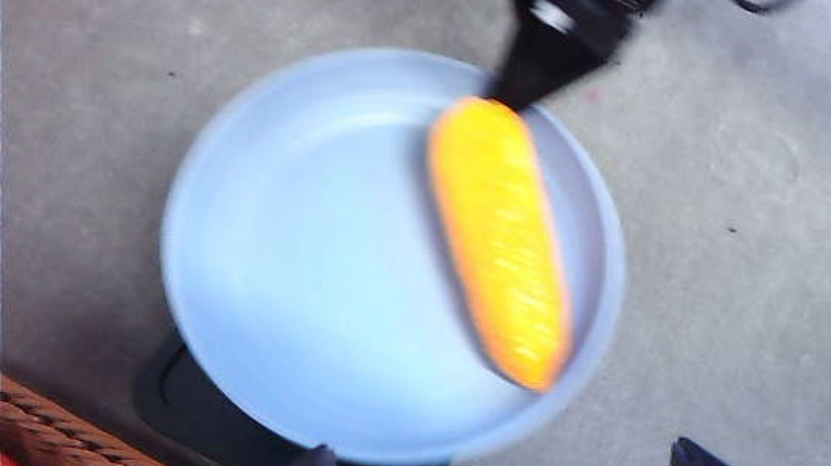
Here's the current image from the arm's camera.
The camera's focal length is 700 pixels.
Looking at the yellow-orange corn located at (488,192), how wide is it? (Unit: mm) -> 48 mm
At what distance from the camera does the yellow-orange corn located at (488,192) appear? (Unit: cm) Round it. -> 31 cm
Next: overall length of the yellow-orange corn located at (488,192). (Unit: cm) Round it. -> 14 cm
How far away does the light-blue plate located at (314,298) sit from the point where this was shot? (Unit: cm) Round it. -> 32 cm
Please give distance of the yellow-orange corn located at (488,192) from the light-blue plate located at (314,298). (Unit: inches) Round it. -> 4 in
